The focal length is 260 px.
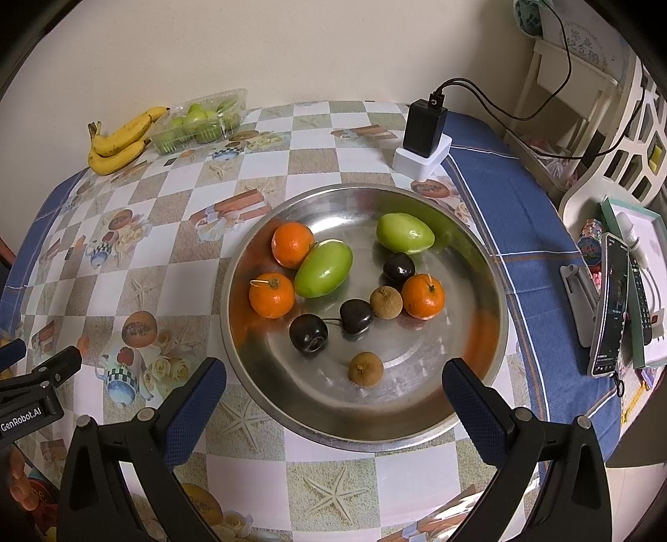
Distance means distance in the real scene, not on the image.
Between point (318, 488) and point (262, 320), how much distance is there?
14.1 centimetres

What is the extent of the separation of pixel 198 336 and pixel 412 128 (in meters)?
0.318

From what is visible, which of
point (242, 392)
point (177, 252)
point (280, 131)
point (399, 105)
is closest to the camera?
point (242, 392)

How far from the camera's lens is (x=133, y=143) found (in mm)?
339

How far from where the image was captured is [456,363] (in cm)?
9.2

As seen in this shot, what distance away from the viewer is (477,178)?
305 mm

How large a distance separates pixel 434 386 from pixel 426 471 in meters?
0.070

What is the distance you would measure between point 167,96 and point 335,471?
2.175ft

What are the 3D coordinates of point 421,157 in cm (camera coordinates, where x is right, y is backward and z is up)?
(11.1, -27.6, 16.1)

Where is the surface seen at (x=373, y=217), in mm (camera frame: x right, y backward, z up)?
(42, -254, 71)

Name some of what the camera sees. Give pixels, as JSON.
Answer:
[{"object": "steel tray", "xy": [482, 372]}]

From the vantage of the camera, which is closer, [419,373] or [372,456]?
[372,456]

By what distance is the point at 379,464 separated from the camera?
15.3 cm

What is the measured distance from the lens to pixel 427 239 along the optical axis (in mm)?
217

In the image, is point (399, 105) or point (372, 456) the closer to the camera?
point (372, 456)

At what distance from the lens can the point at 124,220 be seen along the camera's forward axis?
27.4 cm

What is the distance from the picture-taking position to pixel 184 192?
29.1 cm

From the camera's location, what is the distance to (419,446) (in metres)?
0.158
